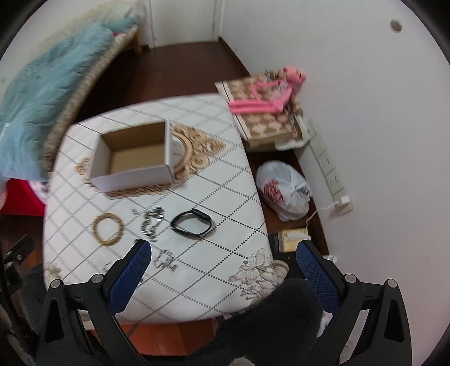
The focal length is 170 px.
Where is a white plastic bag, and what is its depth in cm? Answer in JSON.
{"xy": [284, 190], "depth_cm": 67.4}
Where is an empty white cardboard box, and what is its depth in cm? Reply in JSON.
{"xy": [135, 175], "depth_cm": 30.5}
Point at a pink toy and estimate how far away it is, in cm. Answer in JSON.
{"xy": [267, 104], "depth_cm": 79.3}
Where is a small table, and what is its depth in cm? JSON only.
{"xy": [225, 174], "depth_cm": 37.7}
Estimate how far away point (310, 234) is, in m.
0.784
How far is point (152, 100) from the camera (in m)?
1.094
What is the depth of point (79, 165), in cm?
35.3
